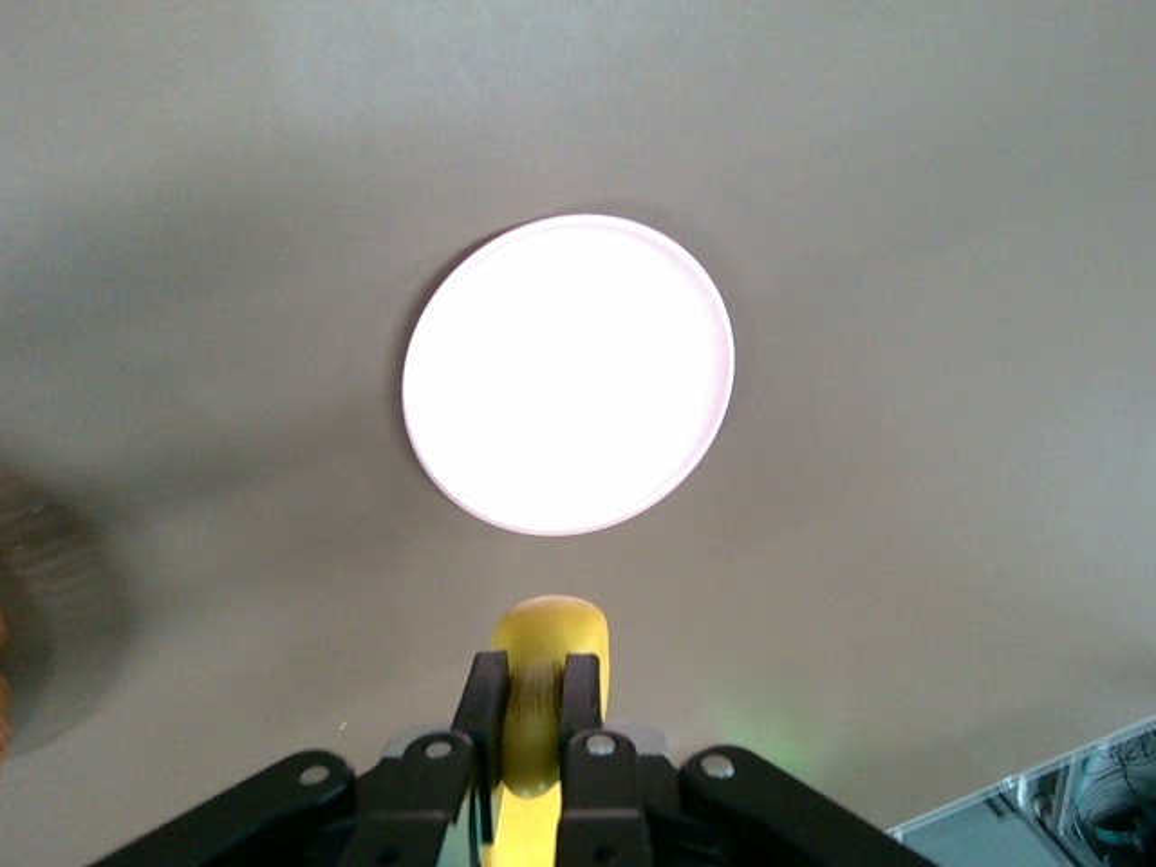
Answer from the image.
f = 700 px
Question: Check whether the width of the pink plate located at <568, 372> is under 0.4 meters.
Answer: Yep.

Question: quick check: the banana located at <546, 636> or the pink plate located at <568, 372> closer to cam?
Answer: The banana.

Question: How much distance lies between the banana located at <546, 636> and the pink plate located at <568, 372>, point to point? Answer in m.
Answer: Approximately 0.26 meters.

